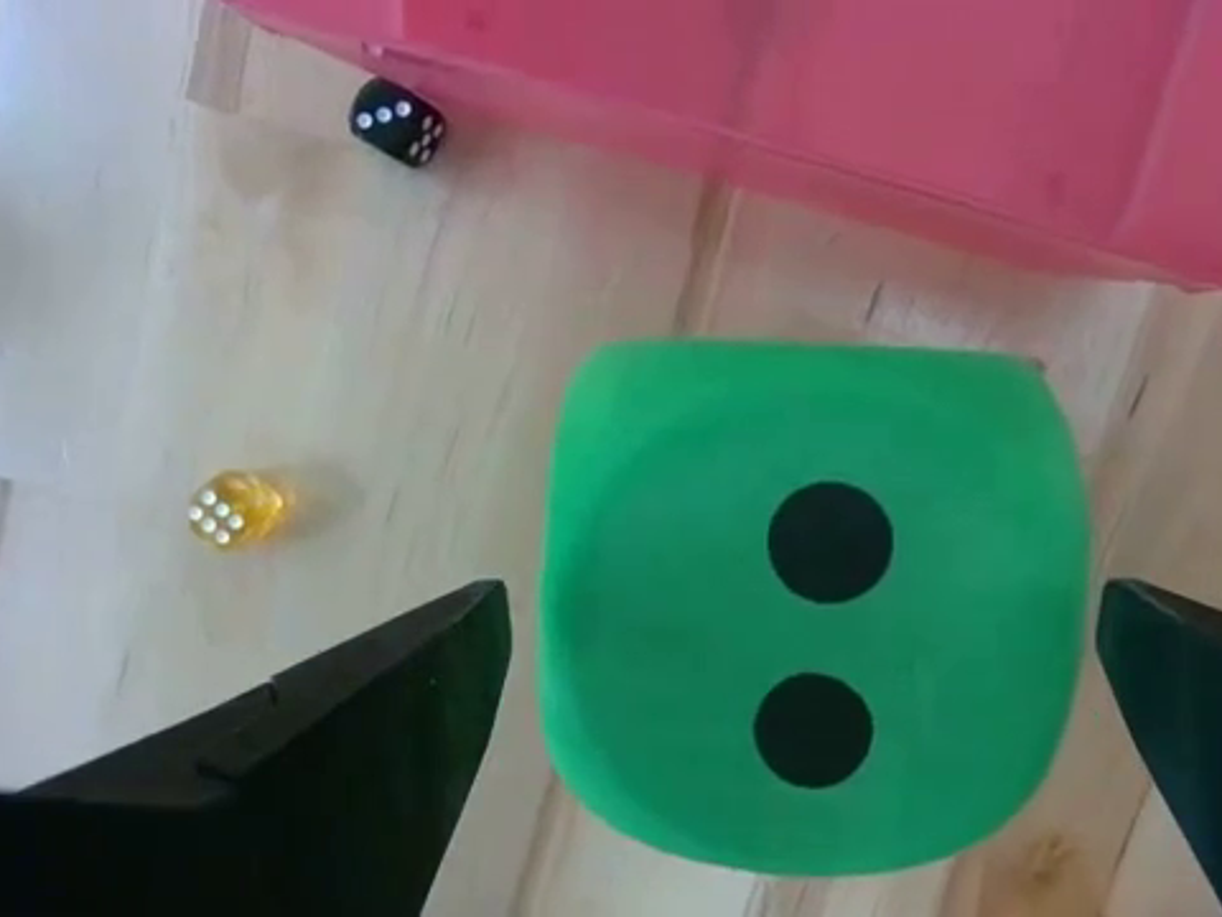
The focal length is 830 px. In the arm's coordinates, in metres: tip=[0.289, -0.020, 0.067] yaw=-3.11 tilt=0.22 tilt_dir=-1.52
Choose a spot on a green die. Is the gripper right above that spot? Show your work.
Green die: at (813, 604)
Going straight down, the gripper lands at: (811, 609)
Gap right in the picture: about 0.000 m
Gap up in the picture: about 0.002 m
Picture right, in the arm's axes = (cos(yaw), sin(yaw)) = (cos(-3.11), sin(-3.11)) = (-1.000, -0.032)
Picture up, in the arm's axes = (-sin(yaw), cos(yaw)) = (0.032, -1.000)
Move = gap right * picture right + gap up * picture up = 0.000 * (-1.000, -0.032) + 0.002 * (0.032, -1.000) = (0.000, -0.002) m
Goal = tip + move = (0.289, -0.020) + (0.000, -0.002) = (0.289, -0.022) m
Length of the move = sqrt(0.000^2 + (-0.002)^2) = 0.002 m
Lined up (within 0.02 m)? 0.002 < 0.02, so yes
